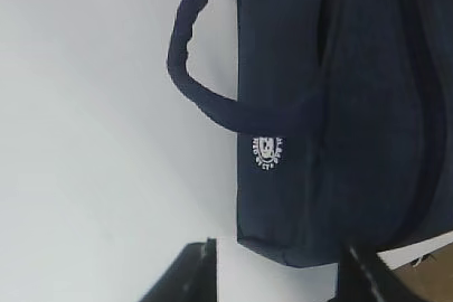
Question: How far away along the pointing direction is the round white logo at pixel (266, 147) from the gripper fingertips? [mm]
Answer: 231 millimeters

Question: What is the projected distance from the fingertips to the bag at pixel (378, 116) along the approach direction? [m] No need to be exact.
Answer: 0.14 meters

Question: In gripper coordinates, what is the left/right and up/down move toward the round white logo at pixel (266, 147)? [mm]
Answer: Left: 5 millimeters and down: 62 millimeters

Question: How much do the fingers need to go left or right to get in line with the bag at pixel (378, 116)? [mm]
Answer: Right: 48 millimeters

